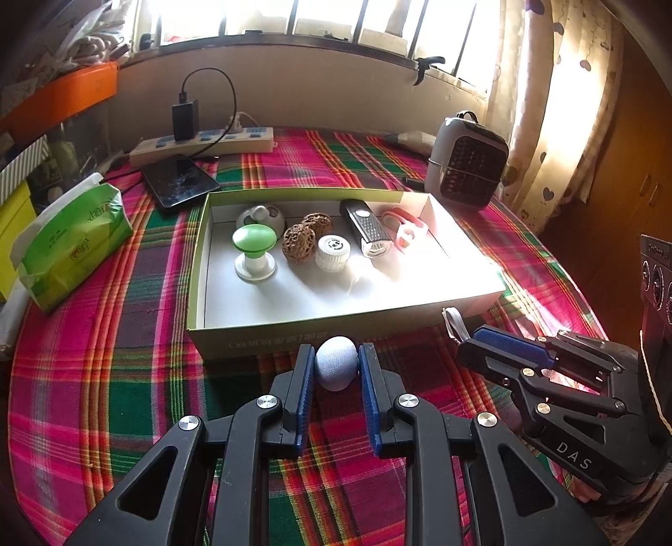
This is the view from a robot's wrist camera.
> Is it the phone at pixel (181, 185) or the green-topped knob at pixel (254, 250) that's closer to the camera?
the green-topped knob
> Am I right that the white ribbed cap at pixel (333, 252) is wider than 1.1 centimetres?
yes
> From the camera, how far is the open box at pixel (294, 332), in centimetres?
14.3 centimetres
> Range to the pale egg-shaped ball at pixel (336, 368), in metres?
0.106 metres
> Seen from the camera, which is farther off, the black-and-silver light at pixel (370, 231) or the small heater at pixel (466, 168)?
the small heater
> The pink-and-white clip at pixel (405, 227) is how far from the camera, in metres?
0.248 metres
